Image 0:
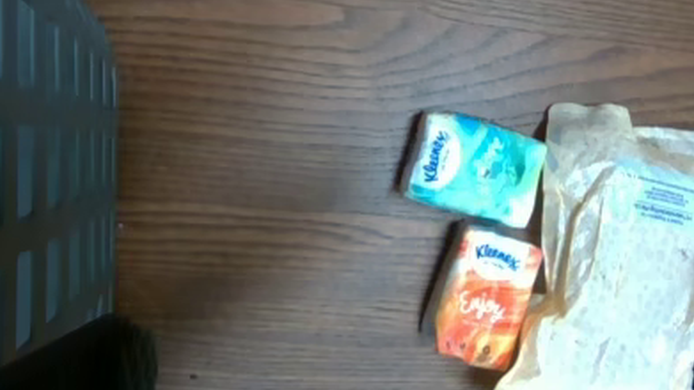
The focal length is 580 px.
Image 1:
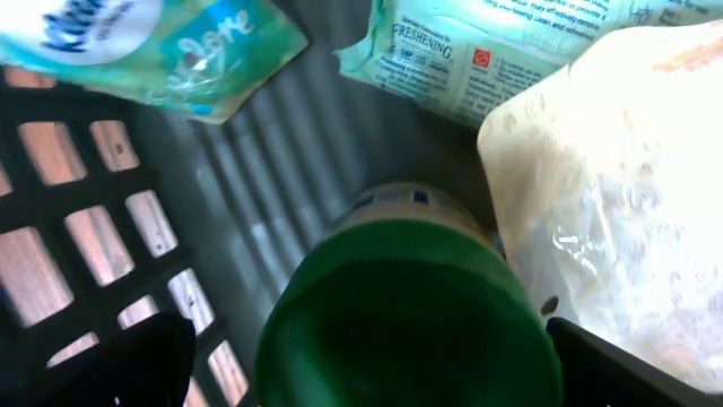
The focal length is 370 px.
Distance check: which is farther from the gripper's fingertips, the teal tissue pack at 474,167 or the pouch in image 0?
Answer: The pouch.
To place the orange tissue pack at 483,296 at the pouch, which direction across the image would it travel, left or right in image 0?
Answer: Right.
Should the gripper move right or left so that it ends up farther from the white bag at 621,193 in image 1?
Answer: Left.
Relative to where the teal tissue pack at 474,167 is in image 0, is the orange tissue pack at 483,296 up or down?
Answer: Down.
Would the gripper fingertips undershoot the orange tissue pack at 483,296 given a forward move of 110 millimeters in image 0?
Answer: Yep.
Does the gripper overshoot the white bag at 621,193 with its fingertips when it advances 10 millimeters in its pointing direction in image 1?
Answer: Nope.
